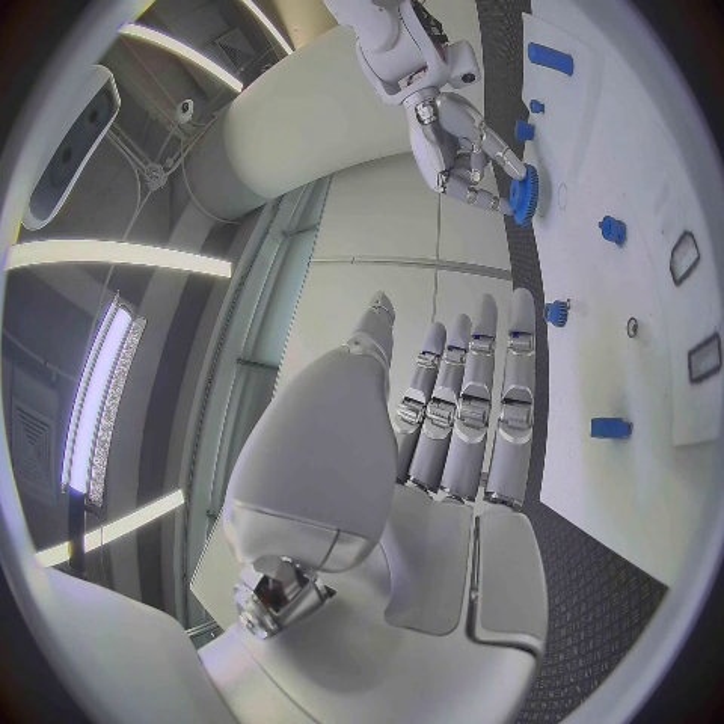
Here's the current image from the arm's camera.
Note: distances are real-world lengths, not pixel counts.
point-to-point distance the point at column 184, row 337–the point at column 202, row 409: 0.5 m
the point at column 245, row 374 distance from viewpoint: 1.7 m
more distant of the point at column 202, row 409 / the point at column 243, row 394: the point at column 243, row 394
closer to camera (the point at column 184, row 337 vs the point at column 392, row 251): the point at column 392, row 251
estimated depth of the point at column 207, row 217: 1.2 m
